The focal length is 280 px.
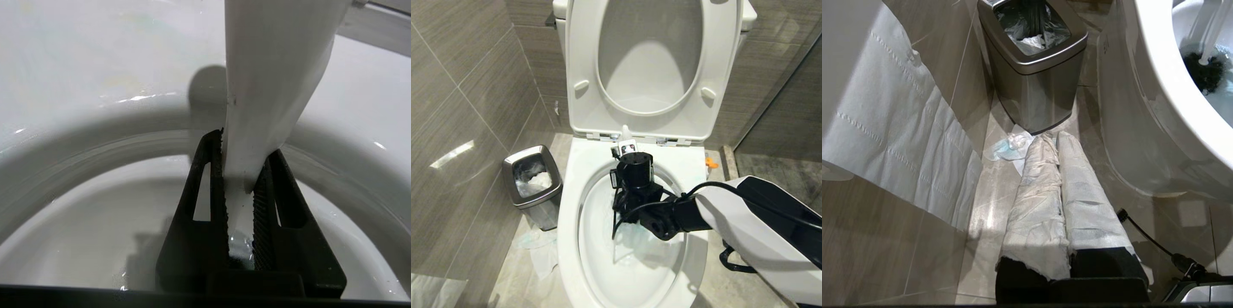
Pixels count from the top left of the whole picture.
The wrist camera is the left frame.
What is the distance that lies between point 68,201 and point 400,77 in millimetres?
192

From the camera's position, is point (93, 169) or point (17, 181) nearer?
point (17, 181)

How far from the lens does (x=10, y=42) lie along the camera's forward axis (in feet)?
0.38

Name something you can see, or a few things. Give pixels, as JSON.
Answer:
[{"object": "toilet brush", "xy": [272, 63]}]

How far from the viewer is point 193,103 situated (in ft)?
0.41

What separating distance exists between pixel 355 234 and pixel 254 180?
0.316ft

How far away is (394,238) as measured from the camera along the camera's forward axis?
0.483ft

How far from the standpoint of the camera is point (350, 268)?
17.0 cm

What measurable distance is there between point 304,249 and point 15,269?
0.18 m

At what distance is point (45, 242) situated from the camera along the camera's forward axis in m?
0.17

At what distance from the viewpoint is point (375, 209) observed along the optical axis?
14.3cm

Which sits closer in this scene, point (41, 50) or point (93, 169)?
point (41, 50)

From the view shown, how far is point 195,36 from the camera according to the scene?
127 mm

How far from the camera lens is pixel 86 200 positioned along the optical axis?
0.559 ft

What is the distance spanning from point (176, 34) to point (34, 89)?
0.214 feet

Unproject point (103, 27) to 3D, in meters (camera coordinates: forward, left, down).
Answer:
(0.123, 0.046, -0.057)

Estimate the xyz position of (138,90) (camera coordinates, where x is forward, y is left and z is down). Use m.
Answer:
(0.119, 0.029, -0.027)
